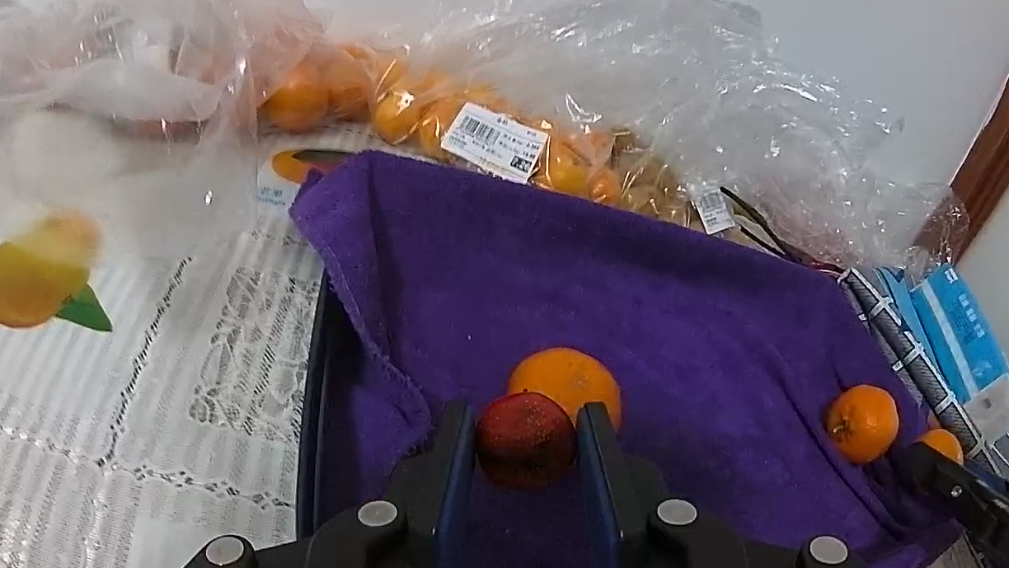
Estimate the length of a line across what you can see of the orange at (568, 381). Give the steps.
Real size ≈ 3.8 cm
Endpoints: (519, 363), (621, 401)
Size in the image = √((621 − 519)² + (401 − 363)²) = 109 px
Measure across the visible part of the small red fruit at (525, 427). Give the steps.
Real size ≈ 2.4 cm
Endpoints: (525, 391), (525, 489)
Size in the image = 489 − 391 = 98 px
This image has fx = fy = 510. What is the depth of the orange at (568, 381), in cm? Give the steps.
Depth = focal length × real size ÷ size in the image = 510 × 3.8 ÷ 109 = 17.8 cm
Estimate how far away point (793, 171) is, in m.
0.41
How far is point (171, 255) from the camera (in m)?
0.17
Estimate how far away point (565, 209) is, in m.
0.25
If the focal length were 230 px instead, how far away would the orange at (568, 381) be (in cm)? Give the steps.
Depth = focal length × real size ÷ size in the image = 230 × 3.8 ÷ 109 = 8.0 cm
